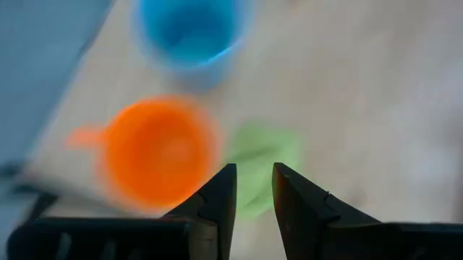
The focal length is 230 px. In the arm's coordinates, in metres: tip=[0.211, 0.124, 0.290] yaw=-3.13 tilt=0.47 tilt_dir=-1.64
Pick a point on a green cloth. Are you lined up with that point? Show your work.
Green cloth: pixel (264, 144)
Spot straight below the gripper: (233, 164)
Error right in the picture ≈ 0.054 m
Error up in the picture ≈ 0.035 m
Picture right, in the arm's axes = (cos(yaw), sin(yaw)) = (cos(-3.13), sin(-3.13)) = (-1.000, -0.012)
Picture up, in the arm's axes = (-sin(yaw), cos(yaw)) = (0.012, -1.000)
Move = error right · picture right + error up · picture up = 0.054 · (-1.000, -0.012) + 0.035 · (0.012, -1.000) = (-0.054, -0.036) m
New position = tip + move = (0.211, 0.124) + (-0.054, -0.036) = (0.157, 0.088) m
Length of the move = √((-0.054)² + (-0.036)²) = 0.065 m
Lined up (within 0.02 m)? 0.065 ≥ 0.02, so no
